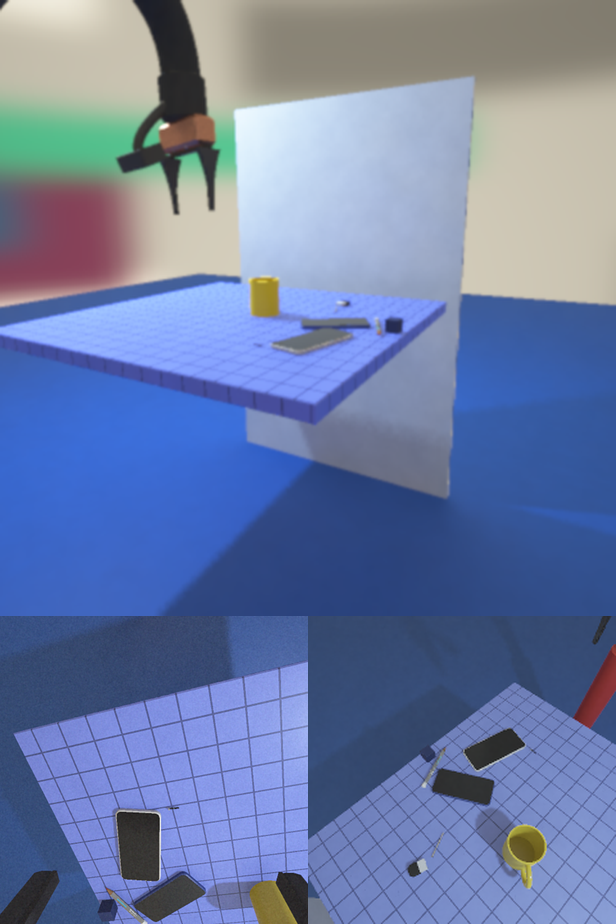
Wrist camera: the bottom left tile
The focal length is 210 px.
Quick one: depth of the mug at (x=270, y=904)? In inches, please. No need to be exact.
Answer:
13
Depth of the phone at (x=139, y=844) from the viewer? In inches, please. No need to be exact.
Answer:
14
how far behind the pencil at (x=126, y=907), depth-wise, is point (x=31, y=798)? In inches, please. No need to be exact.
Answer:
30
